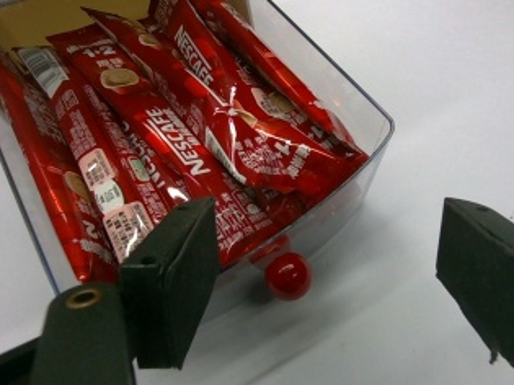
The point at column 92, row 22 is 0.073 m above the table.
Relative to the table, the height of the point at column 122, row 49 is 0.067 m.
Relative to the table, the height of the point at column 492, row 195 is 0.000 m.
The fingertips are 0.057 m off the table.
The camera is 0.154 m above the table.
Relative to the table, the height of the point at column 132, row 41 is 0.072 m.
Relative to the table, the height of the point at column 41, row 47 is 0.072 m.
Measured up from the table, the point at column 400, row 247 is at 0.000 m.
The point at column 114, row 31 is 0.073 m above the table.
